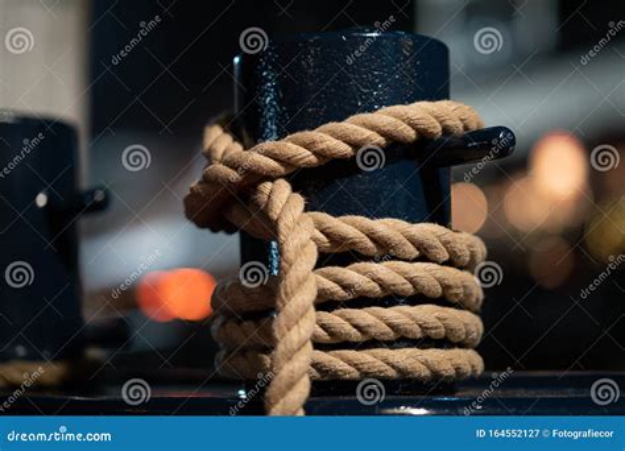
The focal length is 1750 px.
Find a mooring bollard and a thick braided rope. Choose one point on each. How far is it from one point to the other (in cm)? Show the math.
Mooring bollard: at (338, 96), depth ≈ 127.5 cm
Thick braided rope: at (303, 236), depth ≈ 118.8 cm
Gap across the image ≈ 10.4 cm
Depth gap = 127.5 - 118.8 = 8.7 cm
Distance = sqrt(gap across the image^2 + depth gap^2) = sqrt(10.4^2 + 8.7^2) = 13.6 cm
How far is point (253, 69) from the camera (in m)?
1.320
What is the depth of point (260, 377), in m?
1.275
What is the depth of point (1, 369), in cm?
150.8
